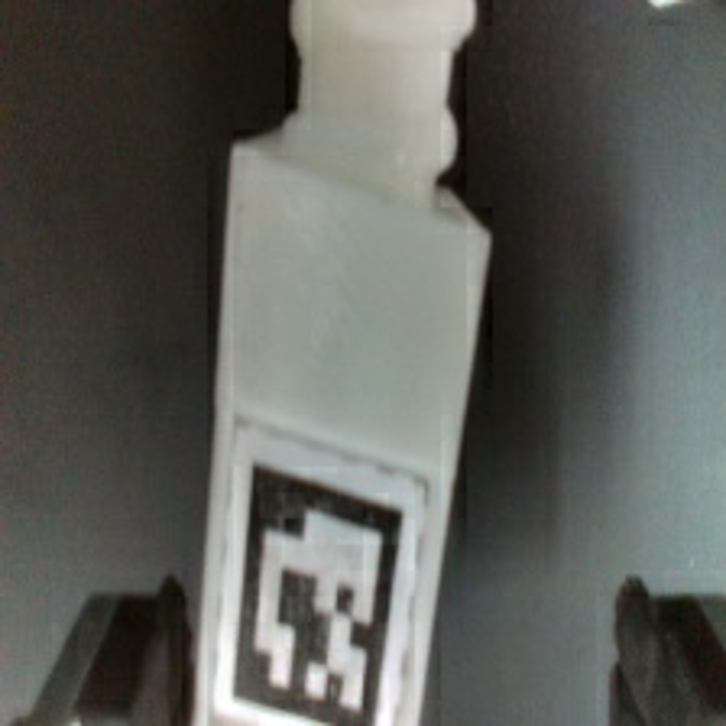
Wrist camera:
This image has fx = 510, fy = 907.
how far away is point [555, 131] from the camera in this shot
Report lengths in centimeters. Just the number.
8.7
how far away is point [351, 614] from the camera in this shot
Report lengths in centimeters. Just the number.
6.8
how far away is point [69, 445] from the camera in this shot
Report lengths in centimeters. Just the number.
9.6
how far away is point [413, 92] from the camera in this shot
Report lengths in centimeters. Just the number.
6.9
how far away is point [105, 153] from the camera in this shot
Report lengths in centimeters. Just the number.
8.8
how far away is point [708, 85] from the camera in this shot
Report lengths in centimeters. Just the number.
8.6
